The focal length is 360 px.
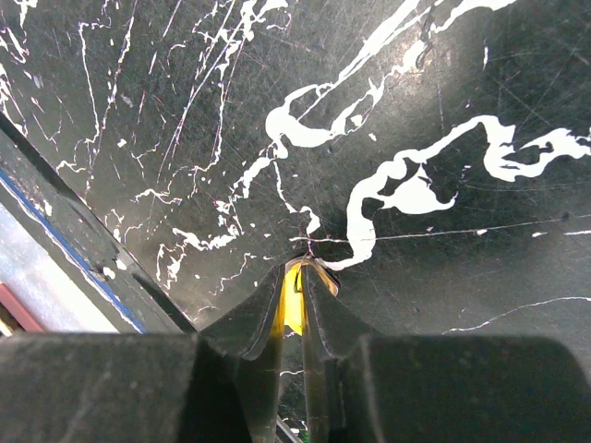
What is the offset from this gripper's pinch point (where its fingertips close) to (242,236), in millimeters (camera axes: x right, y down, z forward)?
(-24, -14, 26)

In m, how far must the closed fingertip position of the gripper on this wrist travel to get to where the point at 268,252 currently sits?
0.025

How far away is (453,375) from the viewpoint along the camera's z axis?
0.030m

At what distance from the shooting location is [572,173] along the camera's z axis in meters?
0.089

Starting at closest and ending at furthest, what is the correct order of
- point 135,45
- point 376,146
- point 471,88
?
1. point 471,88
2. point 376,146
3. point 135,45

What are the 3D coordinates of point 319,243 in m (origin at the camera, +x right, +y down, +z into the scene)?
(0.009, 0.007, 0.150)

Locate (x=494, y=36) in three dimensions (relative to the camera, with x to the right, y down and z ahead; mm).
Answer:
(46, -44, 84)

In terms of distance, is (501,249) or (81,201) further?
(81,201)

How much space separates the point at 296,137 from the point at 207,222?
7.9 cm

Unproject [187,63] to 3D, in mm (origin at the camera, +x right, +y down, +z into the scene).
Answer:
(-41, -62, 138)

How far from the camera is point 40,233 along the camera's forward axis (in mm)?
347

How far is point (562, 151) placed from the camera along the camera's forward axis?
8.8 cm

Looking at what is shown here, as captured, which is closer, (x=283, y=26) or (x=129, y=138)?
(x=283, y=26)

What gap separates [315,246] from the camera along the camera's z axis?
0.498ft

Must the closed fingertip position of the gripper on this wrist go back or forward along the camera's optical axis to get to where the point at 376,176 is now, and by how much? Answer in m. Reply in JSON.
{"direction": "back", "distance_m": 0.030}

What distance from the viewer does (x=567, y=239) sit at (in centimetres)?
9.7

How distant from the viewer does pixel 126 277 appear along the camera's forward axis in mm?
298

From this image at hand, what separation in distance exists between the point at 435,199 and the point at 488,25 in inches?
1.91

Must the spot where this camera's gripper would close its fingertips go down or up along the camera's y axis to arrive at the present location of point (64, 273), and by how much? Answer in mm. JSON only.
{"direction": "down", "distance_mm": 31}

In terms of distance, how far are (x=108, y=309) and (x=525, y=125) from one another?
372 mm

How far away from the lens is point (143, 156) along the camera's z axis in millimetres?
186

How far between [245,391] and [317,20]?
99 millimetres

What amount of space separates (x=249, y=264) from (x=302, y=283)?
0.065 m

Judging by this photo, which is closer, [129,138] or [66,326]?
[129,138]

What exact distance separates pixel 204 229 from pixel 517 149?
145 mm

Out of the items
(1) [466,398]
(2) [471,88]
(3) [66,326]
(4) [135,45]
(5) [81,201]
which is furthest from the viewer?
(3) [66,326]

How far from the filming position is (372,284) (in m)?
0.145
